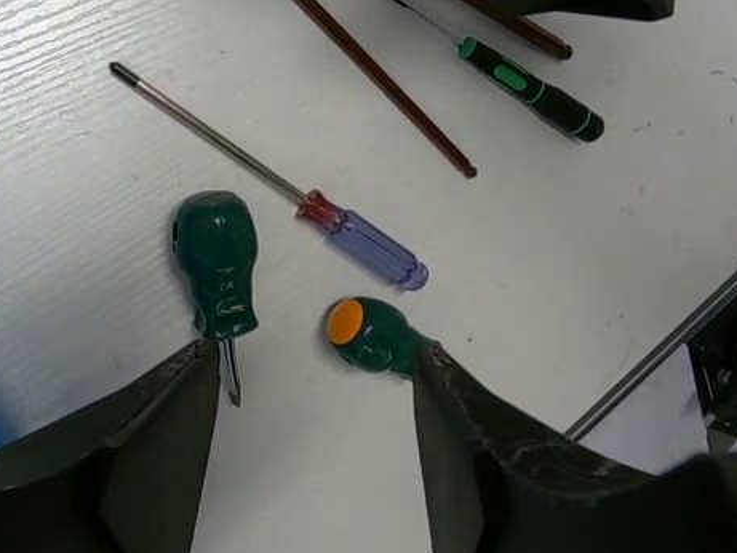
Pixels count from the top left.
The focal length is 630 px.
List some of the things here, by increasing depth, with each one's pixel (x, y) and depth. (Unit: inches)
- green precision screwdriver: [213, 234], 9.7 in
- green precision screwdriver: [370, 334], 11.4 in
- purple handle screwdriver: [354, 235], 11.6 in

